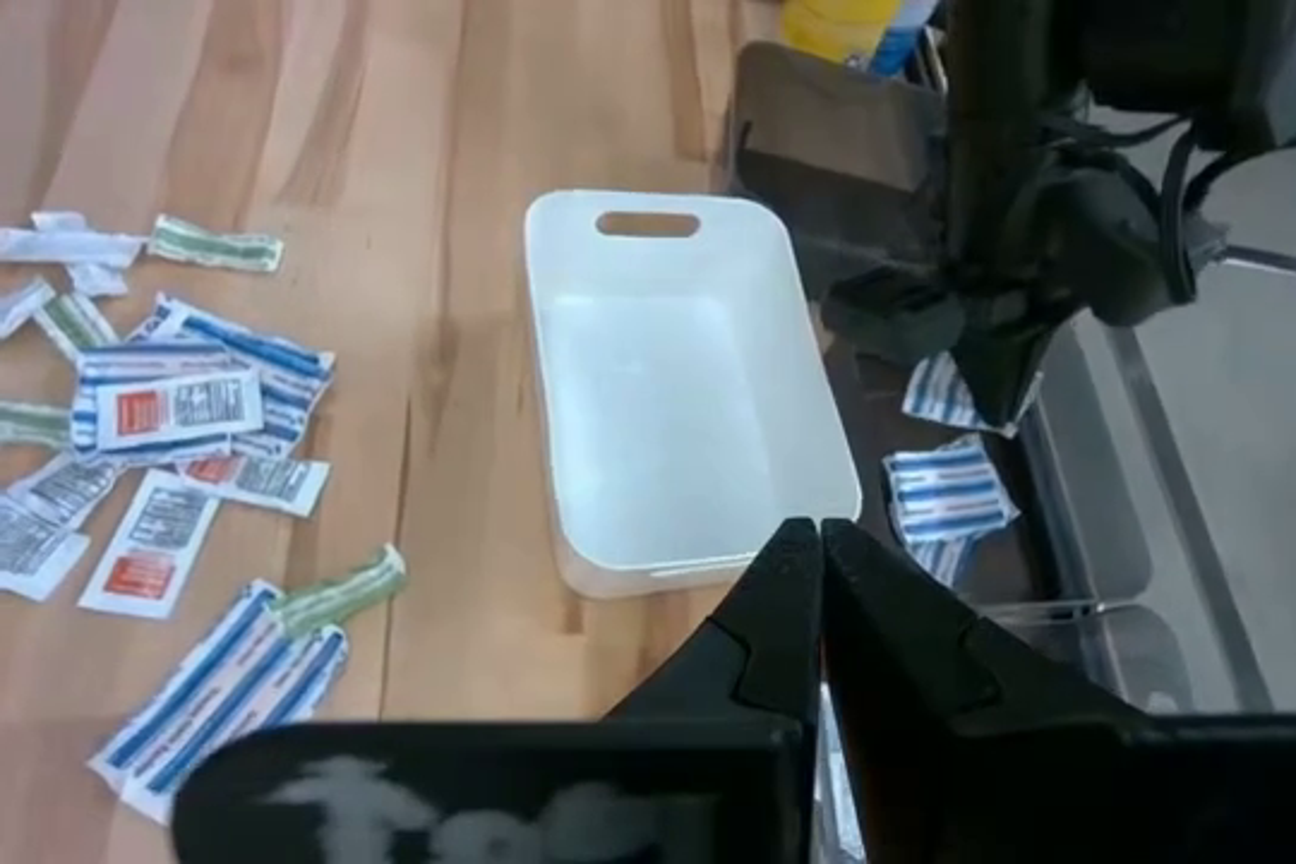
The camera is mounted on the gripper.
Q1. To tow the blue-striped bandage packet at pixel (250, 680) closer to the centre of the photo, which side of it should the rope be tied to, left or right?
A1. right

Q2. If one arm comes in from the left edge of the photo and another from the right, which arm is farther from the white packet at pixel (138, 579), right or left?
A2. right

Q3. To centre the white packet at pixel (138, 579) in the photo, should the camera be panned right or left?
A3. left

